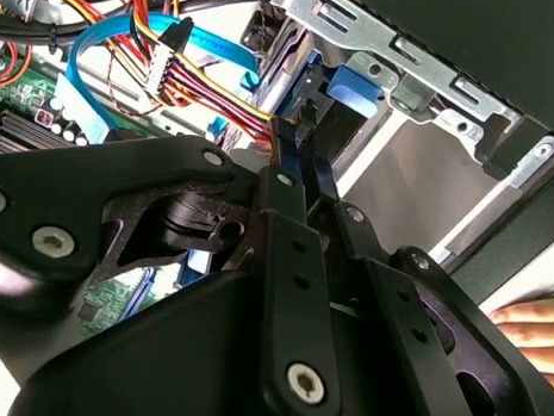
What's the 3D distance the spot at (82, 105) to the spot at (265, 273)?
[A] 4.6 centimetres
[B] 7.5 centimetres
B

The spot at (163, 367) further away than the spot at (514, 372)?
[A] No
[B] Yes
A

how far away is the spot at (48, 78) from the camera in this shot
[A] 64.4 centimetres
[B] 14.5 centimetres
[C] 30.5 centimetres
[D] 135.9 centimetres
C

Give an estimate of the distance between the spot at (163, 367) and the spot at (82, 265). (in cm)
1.9 centimetres

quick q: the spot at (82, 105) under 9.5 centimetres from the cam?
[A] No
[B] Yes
A

